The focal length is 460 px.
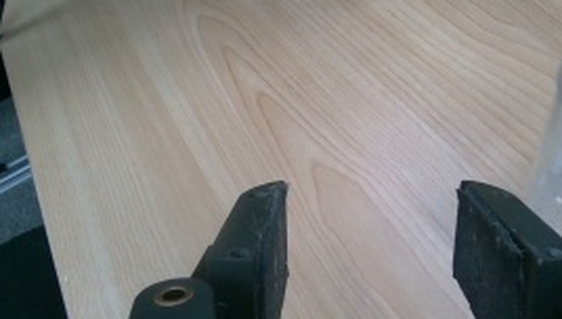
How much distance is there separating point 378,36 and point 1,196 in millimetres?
1253

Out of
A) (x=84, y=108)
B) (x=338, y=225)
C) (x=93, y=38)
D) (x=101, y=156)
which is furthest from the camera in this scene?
(x=93, y=38)

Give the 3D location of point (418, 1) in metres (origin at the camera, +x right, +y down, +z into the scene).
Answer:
(0.080, -0.091, 0.263)

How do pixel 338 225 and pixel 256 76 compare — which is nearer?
pixel 338 225

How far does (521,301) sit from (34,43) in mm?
360

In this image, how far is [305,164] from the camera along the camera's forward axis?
0.710 ft

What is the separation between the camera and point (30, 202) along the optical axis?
1202 mm

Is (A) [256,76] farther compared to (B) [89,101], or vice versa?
(B) [89,101]

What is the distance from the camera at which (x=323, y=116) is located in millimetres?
230

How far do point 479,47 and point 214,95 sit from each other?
0.471 feet

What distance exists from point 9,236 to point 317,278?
46.50 inches

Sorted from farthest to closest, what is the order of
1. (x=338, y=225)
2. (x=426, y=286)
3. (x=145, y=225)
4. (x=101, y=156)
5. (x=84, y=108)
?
1. (x=84, y=108)
2. (x=101, y=156)
3. (x=145, y=225)
4. (x=338, y=225)
5. (x=426, y=286)

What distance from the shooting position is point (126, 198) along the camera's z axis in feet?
0.77

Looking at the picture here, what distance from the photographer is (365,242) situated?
0.18 metres

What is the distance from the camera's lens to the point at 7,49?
0.35m

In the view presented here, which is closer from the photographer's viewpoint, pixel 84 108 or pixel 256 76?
pixel 256 76

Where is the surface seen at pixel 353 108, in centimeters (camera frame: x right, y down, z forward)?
(3.7, -2.6, 22.9)

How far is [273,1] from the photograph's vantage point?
11.75 inches

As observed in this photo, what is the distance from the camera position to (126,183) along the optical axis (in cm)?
24.2

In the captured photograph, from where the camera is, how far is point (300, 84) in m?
0.25

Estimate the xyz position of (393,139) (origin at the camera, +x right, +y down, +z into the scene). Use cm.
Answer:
(5.3, -0.9, 21.1)

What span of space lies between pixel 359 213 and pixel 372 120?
51mm
